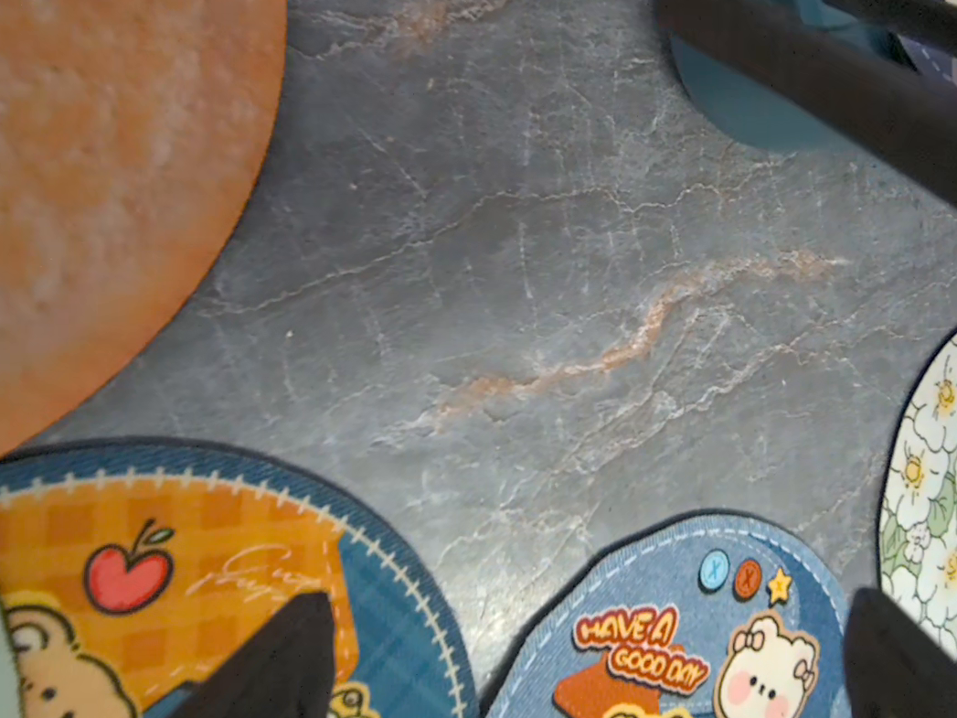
required lateral move for the blue-and-orange coaster at column 672, row 715 = right
TCP approach distance the blue-and-orange coaster at column 672, row 715 = 66 mm
Cam-frame TCP up/down to face the blue-and-orange coaster at column 672, row 715 = down
